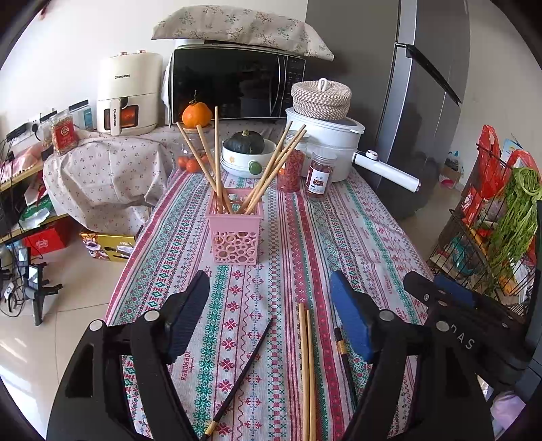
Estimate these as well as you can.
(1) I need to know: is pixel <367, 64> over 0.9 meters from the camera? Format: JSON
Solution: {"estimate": false}
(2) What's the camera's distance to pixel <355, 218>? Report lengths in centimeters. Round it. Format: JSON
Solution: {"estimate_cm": 48}
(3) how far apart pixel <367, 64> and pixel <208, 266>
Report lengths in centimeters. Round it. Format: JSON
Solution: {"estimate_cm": 84}
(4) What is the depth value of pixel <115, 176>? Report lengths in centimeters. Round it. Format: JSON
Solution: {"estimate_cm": 53}
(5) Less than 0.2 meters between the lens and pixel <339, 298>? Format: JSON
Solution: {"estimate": true}
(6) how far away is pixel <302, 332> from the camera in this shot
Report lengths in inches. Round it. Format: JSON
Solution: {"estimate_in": 10}
